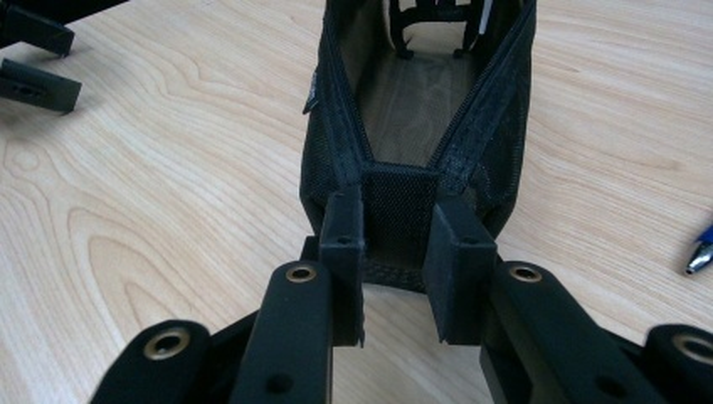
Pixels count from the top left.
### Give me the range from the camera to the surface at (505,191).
~9.9cm.

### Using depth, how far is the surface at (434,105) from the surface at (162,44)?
~24.4cm.

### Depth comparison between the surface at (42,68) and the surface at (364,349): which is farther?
The surface at (42,68).

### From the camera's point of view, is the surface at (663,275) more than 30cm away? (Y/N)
N.

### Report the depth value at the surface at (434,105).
~23.0cm.

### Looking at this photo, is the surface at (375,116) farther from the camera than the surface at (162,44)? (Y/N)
N.

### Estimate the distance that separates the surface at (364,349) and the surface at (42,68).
~34.9cm.

